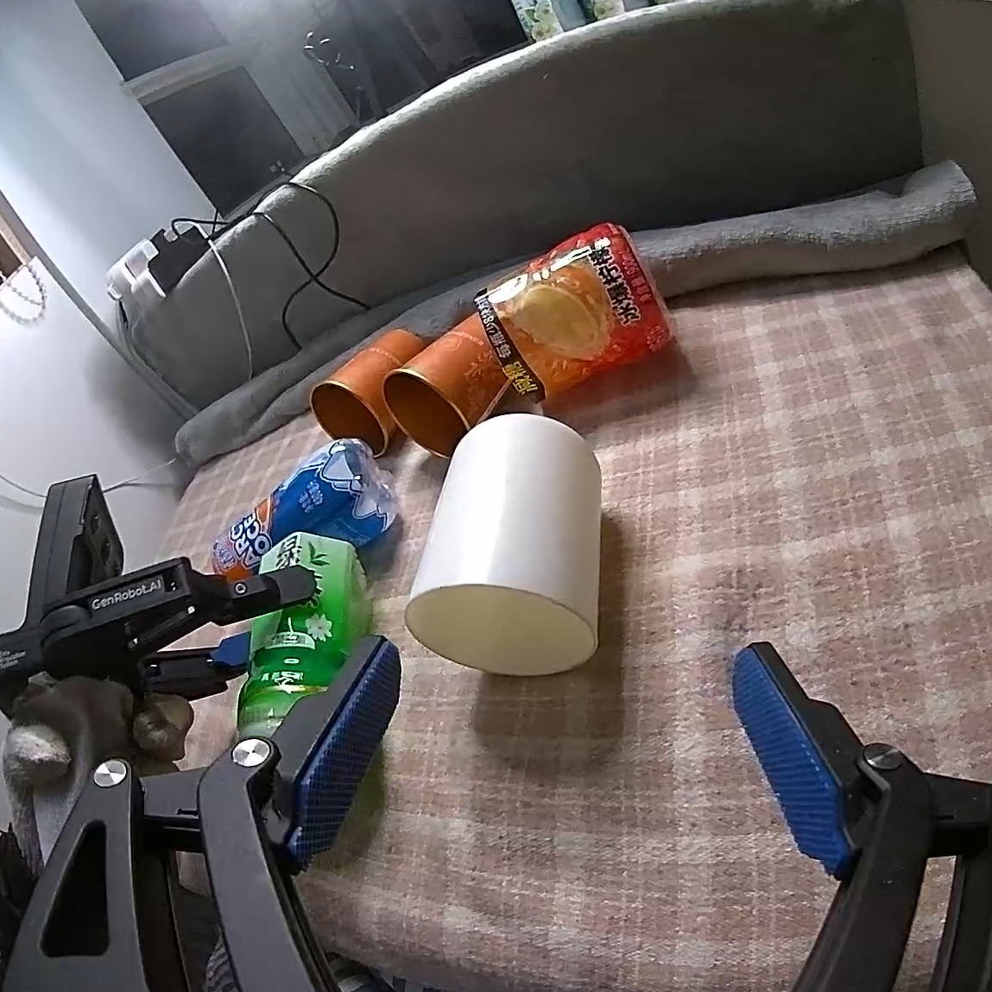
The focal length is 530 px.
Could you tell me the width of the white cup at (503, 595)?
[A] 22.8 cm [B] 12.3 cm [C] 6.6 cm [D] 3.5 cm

C

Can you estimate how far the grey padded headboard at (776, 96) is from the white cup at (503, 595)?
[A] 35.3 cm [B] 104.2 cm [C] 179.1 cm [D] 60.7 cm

A

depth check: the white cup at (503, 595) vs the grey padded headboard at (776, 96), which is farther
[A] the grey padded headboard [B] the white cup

A

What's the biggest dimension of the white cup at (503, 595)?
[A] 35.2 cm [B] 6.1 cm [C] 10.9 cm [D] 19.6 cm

C

